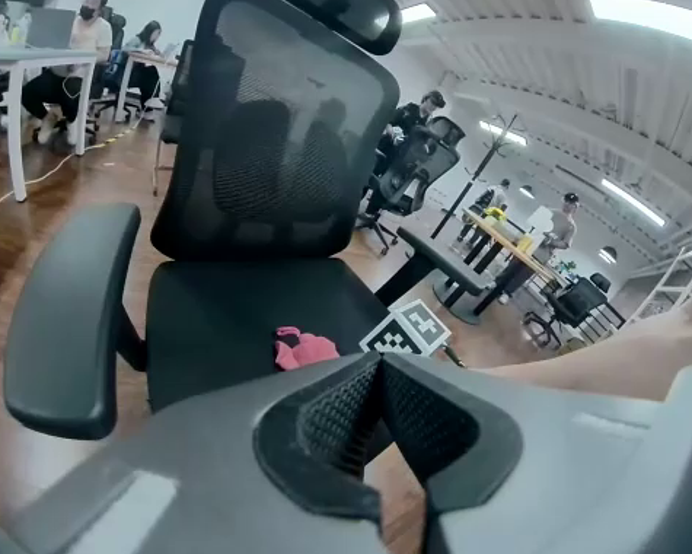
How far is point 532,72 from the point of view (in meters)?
1.466

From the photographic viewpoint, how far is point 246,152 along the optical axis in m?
0.346

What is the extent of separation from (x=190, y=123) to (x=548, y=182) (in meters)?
5.357

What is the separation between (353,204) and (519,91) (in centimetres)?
389.8

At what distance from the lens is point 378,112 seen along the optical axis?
17.29 inches

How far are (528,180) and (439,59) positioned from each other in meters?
3.030

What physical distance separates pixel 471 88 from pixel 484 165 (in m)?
2.849

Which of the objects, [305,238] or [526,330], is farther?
[526,330]

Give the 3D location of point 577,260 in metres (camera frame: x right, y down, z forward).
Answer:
(4.297, -0.180, 2.809)

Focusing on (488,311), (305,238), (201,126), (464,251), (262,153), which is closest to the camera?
(201,126)

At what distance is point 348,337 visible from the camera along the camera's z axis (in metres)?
0.425

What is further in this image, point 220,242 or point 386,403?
point 220,242

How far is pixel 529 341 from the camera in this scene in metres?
1.848

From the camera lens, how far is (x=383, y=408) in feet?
0.345

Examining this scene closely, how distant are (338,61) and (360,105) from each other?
4.29 inches

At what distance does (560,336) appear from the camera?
206.2 cm

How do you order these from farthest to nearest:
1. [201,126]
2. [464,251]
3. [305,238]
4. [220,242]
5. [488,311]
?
[464,251] > [488,311] > [305,238] > [220,242] > [201,126]

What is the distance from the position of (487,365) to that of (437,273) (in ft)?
3.227

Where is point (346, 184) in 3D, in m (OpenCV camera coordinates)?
(-0.003, -0.218, 0.492)

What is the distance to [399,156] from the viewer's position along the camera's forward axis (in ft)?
4.619

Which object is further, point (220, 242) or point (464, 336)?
point (464, 336)

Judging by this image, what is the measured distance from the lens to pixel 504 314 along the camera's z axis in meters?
2.064

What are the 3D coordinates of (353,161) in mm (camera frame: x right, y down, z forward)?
(13, -271, 472)
